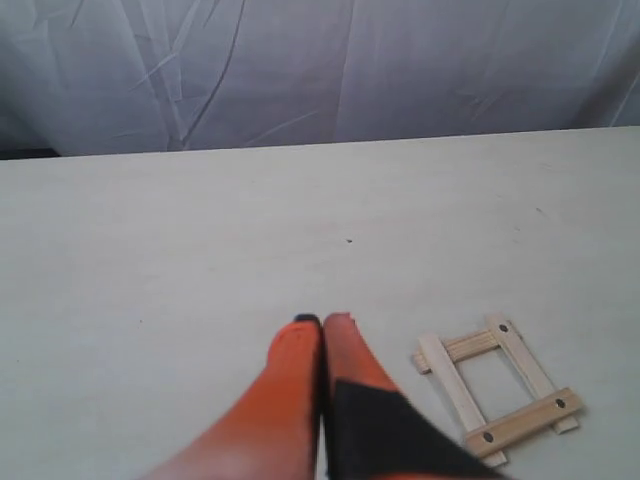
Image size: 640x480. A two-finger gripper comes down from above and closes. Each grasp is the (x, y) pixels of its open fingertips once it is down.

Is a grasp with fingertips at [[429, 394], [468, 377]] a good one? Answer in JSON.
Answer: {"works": true}

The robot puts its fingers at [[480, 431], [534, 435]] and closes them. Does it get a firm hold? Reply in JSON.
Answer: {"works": false, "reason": "too_narrow"}

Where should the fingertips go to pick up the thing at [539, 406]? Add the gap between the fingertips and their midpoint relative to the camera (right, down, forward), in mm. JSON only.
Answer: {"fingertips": [[435, 407], [476, 390]], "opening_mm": 41, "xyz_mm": [110, 145, 396]}

